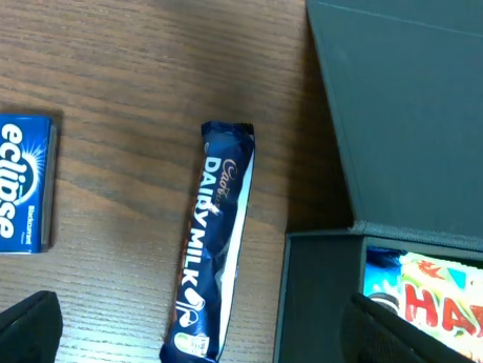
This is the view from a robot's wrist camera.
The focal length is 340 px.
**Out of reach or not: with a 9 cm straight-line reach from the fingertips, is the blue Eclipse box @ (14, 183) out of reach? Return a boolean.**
true

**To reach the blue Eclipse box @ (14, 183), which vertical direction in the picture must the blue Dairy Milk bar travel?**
up

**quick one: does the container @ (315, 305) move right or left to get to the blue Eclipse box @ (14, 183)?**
left

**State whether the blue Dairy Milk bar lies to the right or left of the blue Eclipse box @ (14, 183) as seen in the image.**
right

